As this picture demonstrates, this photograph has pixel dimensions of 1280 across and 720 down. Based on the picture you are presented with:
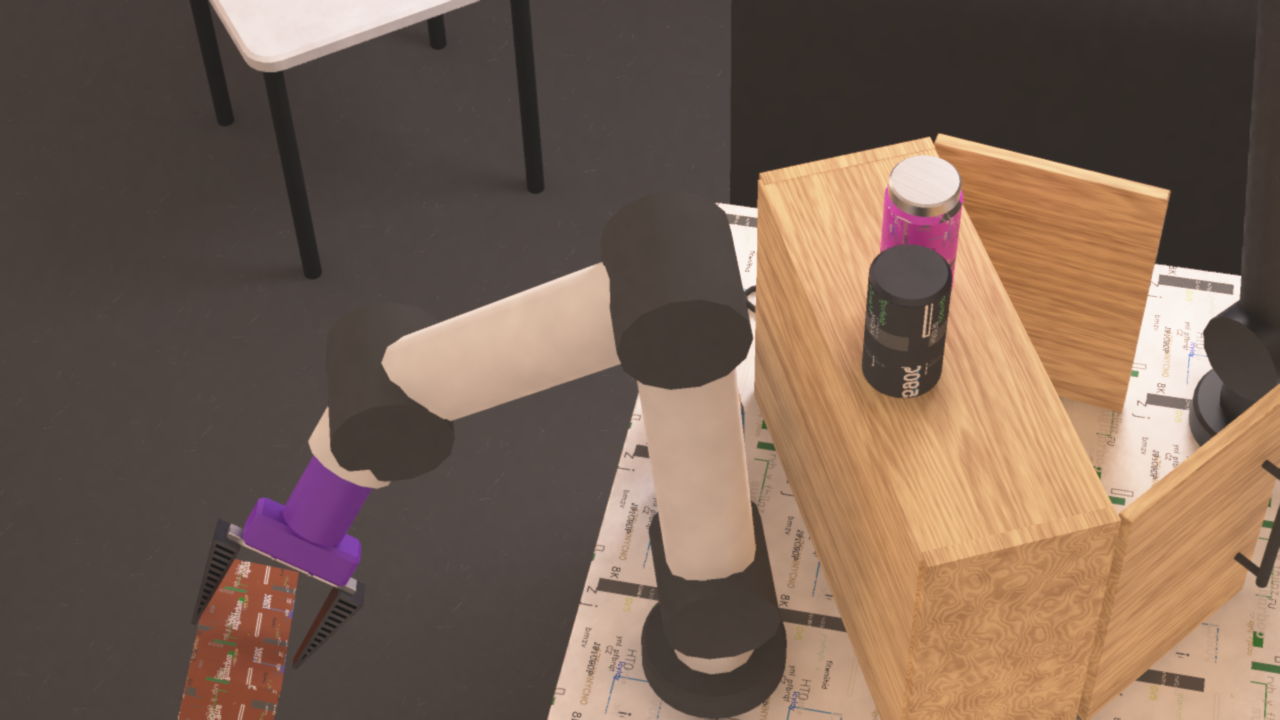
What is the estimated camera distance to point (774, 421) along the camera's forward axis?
2232 mm

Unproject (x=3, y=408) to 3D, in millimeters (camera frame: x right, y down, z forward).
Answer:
(-936, 71, 3420)

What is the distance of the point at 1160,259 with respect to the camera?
2776mm

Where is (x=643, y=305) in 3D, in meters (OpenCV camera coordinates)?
(0.002, -0.039, 1.651)

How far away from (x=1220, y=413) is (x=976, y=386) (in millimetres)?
422

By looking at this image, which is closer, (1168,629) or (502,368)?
(502,368)

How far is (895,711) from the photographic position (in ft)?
6.551

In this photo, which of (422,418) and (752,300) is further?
(752,300)

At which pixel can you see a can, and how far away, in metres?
(906, 320), 1.826 metres

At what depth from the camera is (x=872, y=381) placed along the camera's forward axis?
1903mm

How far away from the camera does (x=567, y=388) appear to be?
3.417 meters

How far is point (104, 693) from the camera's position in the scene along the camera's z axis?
3.101 metres

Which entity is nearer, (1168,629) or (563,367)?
(563,367)

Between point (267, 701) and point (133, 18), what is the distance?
2298 millimetres

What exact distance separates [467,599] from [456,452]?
0.256 meters

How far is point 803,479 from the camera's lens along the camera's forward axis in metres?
2.159

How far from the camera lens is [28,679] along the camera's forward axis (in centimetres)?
311.8

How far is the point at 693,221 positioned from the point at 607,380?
1737 mm
